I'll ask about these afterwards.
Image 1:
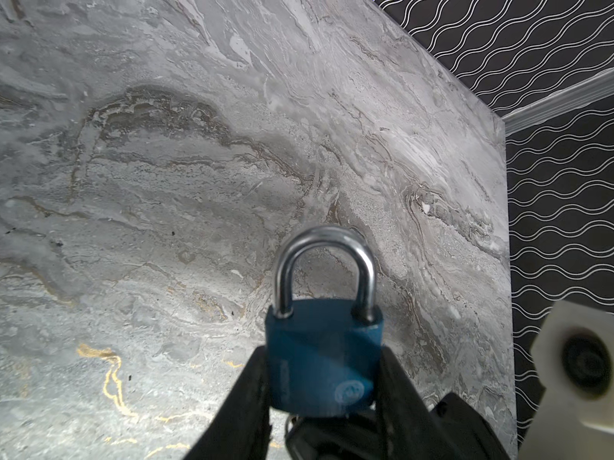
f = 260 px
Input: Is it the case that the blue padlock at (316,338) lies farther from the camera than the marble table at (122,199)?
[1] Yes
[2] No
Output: 2
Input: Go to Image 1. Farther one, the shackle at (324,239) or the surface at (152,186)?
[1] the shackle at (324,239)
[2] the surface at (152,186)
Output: 2
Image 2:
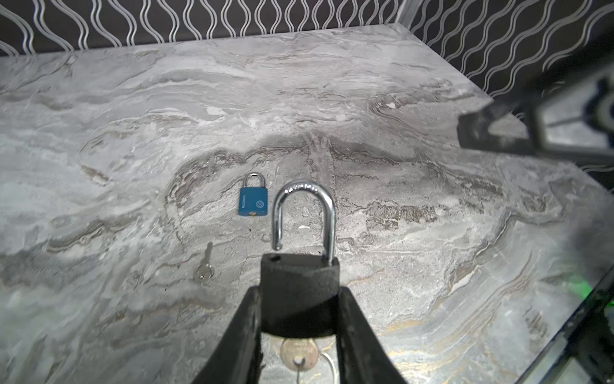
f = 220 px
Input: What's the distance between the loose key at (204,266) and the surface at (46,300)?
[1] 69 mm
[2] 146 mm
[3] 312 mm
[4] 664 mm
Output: 2
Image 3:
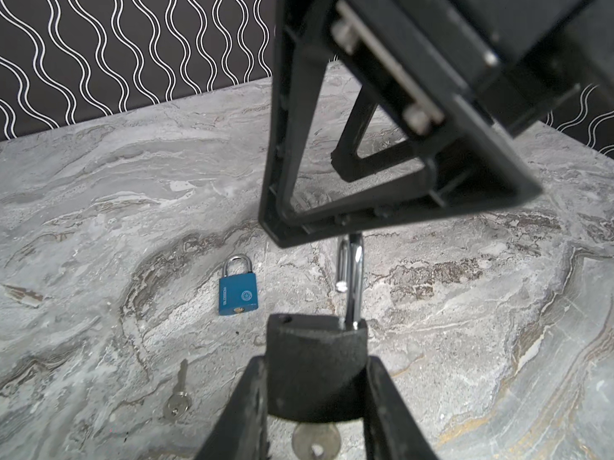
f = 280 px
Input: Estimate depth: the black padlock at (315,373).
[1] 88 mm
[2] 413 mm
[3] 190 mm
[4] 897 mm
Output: 1
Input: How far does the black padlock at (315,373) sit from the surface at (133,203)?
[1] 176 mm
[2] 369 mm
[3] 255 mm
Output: 2
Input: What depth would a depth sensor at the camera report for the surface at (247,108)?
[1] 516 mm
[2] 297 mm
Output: 1
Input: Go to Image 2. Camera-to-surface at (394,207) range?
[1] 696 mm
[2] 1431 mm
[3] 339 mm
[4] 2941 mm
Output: 3
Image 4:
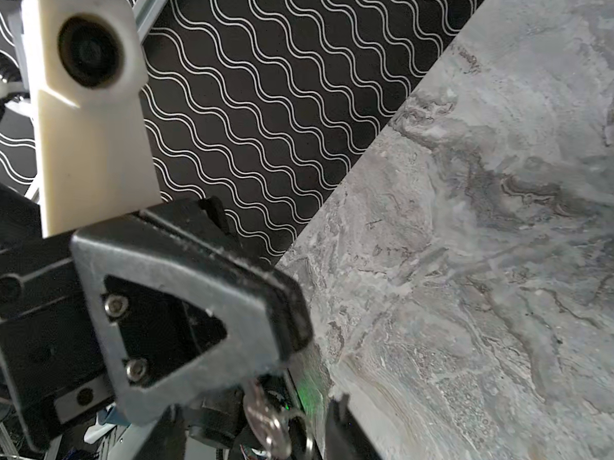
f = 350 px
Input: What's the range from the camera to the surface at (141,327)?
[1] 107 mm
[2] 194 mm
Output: 1
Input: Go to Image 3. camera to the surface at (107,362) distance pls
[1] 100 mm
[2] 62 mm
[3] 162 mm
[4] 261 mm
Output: 4
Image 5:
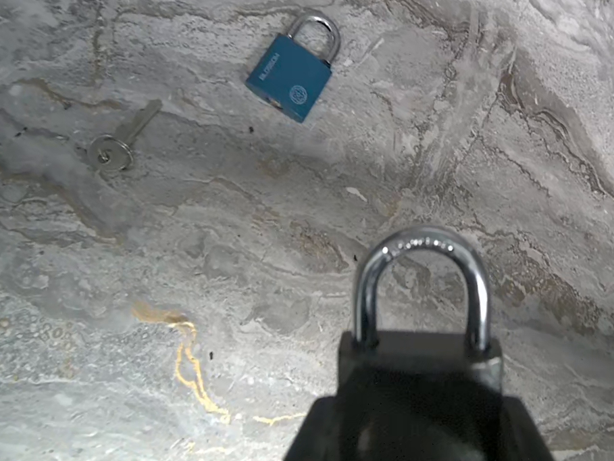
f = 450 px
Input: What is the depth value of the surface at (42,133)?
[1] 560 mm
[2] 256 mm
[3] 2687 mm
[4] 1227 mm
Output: 2
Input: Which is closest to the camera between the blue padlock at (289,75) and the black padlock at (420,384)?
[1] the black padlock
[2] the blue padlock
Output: 1
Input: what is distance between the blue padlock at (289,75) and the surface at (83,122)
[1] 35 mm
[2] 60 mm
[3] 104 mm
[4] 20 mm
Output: 3
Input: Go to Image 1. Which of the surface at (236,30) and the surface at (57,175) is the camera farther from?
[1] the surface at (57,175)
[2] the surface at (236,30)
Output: 2
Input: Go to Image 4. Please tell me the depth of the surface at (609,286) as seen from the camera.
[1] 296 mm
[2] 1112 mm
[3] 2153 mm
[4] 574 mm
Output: 1
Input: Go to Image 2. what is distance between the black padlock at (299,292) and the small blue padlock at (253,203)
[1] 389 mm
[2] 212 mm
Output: 2
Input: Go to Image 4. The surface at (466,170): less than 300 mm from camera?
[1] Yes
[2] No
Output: 2
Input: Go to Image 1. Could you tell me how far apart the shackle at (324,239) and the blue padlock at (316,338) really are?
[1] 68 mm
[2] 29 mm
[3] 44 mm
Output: 2
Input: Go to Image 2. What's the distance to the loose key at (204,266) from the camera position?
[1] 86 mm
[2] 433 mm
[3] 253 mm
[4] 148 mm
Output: 3
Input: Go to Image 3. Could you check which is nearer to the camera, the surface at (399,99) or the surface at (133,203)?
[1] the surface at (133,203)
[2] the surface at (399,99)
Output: 2
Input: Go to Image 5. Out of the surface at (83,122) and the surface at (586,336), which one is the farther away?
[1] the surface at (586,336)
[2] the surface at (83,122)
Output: 1
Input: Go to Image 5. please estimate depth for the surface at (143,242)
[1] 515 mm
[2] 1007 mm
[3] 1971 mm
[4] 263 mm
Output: 4
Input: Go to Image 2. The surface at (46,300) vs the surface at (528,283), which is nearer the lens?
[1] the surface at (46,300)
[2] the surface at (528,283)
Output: 1
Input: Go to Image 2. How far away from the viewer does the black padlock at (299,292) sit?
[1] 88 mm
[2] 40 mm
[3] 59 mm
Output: 1
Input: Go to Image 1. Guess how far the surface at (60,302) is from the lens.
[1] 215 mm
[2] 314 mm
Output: 1
